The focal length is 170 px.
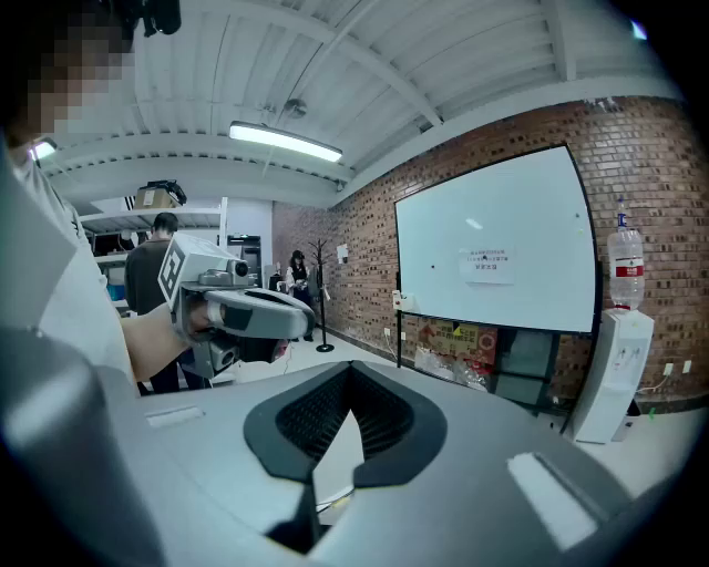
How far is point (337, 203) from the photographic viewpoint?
244.7 cm

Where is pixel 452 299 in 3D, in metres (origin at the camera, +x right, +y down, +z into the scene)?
(0.519, 0.095, 0.821)

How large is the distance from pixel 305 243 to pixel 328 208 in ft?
3.674

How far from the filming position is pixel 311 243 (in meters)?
3.259

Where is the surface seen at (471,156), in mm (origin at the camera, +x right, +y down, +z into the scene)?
(950, -1027, 1019)

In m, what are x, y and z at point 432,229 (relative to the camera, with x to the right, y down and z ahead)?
(0.444, -0.300, 0.892)

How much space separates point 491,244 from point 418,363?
1.255 m

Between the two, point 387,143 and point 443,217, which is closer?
point 443,217

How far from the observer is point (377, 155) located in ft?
5.835

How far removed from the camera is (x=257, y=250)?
16.260 ft

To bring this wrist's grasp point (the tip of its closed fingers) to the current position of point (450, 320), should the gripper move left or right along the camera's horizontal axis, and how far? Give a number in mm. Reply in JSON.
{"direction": "right", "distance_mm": 527}

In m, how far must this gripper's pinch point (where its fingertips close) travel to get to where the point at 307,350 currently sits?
2.362

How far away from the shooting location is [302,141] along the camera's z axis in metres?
1.157

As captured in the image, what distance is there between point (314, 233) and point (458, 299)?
291.8cm

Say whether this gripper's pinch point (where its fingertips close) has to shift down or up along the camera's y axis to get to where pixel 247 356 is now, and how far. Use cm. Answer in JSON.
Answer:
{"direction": "down", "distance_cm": 3.5}

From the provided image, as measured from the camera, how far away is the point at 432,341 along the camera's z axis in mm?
1166

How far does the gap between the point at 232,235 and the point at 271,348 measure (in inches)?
234.71

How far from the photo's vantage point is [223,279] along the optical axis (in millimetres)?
157

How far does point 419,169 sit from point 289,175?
1.688m

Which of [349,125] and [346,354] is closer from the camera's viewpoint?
[349,125]

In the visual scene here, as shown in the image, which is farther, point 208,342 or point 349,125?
point 349,125

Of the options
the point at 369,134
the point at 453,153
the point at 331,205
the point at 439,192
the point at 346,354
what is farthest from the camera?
the point at 331,205

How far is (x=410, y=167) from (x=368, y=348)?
7.207ft

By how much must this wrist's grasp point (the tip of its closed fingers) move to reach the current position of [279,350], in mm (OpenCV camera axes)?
(-82, 28, 72)

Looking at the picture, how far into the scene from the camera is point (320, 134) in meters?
1.457

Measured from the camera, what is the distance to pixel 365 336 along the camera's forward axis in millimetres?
2197

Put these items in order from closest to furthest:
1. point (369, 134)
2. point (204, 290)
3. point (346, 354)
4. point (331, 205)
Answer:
point (204, 290) < point (369, 134) < point (346, 354) < point (331, 205)
